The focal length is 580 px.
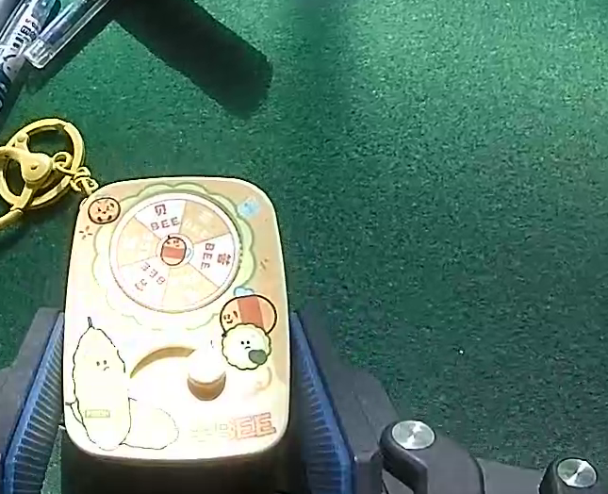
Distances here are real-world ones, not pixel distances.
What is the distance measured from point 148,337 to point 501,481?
2.78 inches

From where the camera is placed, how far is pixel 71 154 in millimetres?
158

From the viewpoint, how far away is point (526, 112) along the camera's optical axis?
0.506 ft

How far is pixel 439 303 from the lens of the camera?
0.449 feet

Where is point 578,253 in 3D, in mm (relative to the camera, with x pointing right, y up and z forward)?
(72, -3, 139)

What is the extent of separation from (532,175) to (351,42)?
0.066 m

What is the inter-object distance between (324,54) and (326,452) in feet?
0.386

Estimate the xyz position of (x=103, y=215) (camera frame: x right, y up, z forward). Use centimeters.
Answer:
(-4.4, 0.7, 12.2)

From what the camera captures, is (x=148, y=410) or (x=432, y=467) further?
(x=148, y=410)

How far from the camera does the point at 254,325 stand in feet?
0.376

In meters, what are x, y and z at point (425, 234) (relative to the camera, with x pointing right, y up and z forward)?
(0.031, 0.003, 0.143)

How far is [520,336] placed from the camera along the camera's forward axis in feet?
0.435

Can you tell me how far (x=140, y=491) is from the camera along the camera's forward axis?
0.406 ft

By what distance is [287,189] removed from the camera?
0.150 meters

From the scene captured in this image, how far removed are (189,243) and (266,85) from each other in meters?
0.064

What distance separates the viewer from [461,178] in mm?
148

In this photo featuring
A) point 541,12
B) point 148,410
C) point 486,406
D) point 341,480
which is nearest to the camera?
point 341,480

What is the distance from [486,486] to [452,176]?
0.086 metres

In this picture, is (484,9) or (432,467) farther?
(484,9)

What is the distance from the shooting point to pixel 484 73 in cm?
16.0

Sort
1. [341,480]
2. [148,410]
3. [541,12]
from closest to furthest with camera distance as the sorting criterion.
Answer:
[341,480], [148,410], [541,12]

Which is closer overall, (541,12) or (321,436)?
(321,436)

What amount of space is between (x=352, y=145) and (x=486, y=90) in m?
0.044
